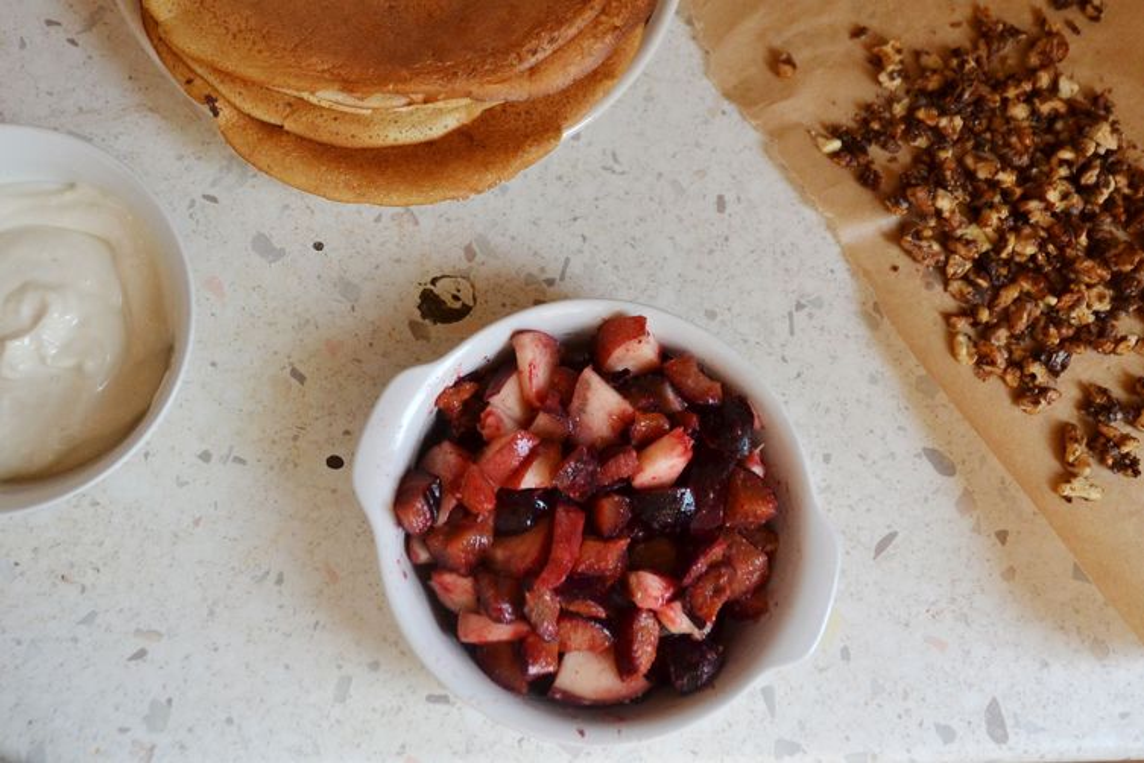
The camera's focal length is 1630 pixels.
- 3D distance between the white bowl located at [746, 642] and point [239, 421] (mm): 203
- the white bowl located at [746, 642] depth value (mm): 571
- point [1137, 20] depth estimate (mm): 641
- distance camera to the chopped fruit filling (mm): 561
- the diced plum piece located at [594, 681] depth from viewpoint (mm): 560
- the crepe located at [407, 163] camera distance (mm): 574
